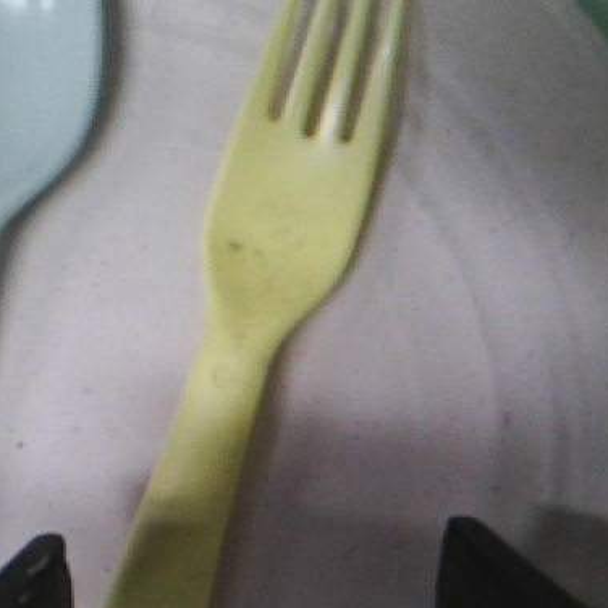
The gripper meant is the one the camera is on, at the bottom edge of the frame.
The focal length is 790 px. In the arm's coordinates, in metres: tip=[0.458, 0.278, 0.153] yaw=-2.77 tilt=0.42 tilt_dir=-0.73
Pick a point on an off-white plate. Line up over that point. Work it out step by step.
Off-white plate: at (516, 364)
Spot straight below the gripper: (292, 557)
Offset right in the image ~ 0.037 m
Offset up in the image ~ 0.032 m
Image right, in the arm's axes = (cos(yaw), sin(yaw)) = (cos(-2.77), sin(-2.77)) = (-0.932, -0.363)
Image up, in the arm's axes = (-sin(yaw), cos(yaw)) = (0.363, -0.932)
Move = offset right * image right + offset up * image up = 0.037 * (-0.932, -0.363) + 0.032 * (0.363, -0.932) = (-0.023, -0.043) m
Goal = tip + move = (0.458, 0.278) + (-0.023, -0.043) = (0.435, 0.235) m
Length of the move = sqrt((-0.023)**2 + (-0.043)**2) = 0.049 m
Lined up to begin with (within 0.02 m)? 0.049 >= 0.02, so no
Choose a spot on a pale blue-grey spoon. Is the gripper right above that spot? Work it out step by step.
Pale blue-grey spoon: at (8, 68)
Spot straight below the gripper: (292, 557)
Offset right in the image ~ -0.044 m
Offset up in the image ~ 0.084 m
Image right, in the arm's axes = (cos(yaw), sin(yaw)) = (cos(-2.77), sin(-2.77)) = (-0.932, -0.363)
Image up, in the arm's axes = (-sin(yaw), cos(yaw)) = (0.363, -0.932)
Move = offset right * image right + offset up * image up = -0.044 * (-0.932, -0.363) + 0.084 * (0.363, -0.932) = (0.072, -0.062) m
Goal = tip + move = (0.458, 0.278) + (0.072, -0.062) = (0.530, 0.216) m
Length of the move = sqrt(0.072**2 + (-0.062)**2) = 0.095 m
Lined up (within 0.02 m)? 0.095 >= 0.02, so no
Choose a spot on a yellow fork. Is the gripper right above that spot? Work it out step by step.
Yellow fork: at (285, 217)
Spot straight below the gripper: (292, 557)
Offset right in the image ~ 0.001 m
Offset up in the image ~ 0.058 m
Image right, in the arm's axes = (cos(yaw), sin(yaw)) = (cos(-2.77), sin(-2.77)) = (-0.932, -0.363)
Image up, in the arm's axes = (-sin(yaw), cos(yaw)) = (0.363, -0.932)
Move = offset right * image right + offset up * image up = 0.001 * (-0.932, -0.363) + 0.058 * (0.363, -0.932) = (0.020, -0.054) m
Goal = tip + move = (0.458, 0.278) + (0.020, -0.054) = (0.478, 0.224) m
Length of the move = sqrt(0.020**2 + (-0.054)**2) = 0.058 m
Lined up (within 0.02 m)? 0.058 >= 0.02, so no
